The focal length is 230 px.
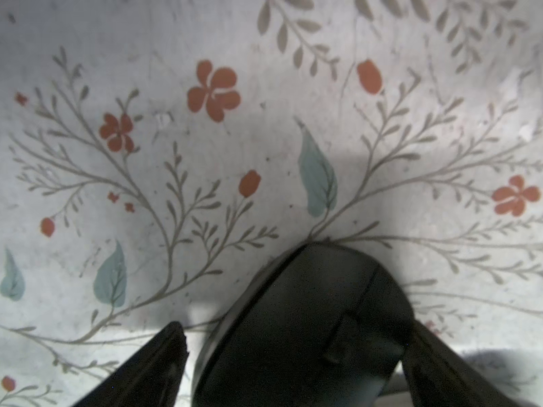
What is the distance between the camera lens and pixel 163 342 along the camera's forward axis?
8.4 centimetres

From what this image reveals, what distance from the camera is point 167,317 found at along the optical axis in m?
0.104

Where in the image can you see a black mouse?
[310, 317]

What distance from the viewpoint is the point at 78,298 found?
106 millimetres

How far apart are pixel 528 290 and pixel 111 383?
5.61 inches

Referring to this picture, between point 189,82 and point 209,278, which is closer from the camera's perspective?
point 189,82

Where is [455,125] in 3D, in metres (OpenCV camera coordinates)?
(0.057, -0.022, 0.066)

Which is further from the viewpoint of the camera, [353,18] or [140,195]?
[140,195]

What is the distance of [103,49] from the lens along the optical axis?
7.3 cm

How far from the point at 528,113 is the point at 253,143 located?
3.30 inches

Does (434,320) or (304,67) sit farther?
(434,320)

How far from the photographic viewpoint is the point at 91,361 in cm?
11.8

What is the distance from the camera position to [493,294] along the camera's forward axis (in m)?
0.081

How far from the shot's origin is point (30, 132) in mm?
85

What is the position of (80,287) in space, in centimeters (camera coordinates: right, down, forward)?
(-8.1, 3.3, 10.4)

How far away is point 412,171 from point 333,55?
0.042m

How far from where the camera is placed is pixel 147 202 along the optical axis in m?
0.088

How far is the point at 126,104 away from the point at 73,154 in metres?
0.028
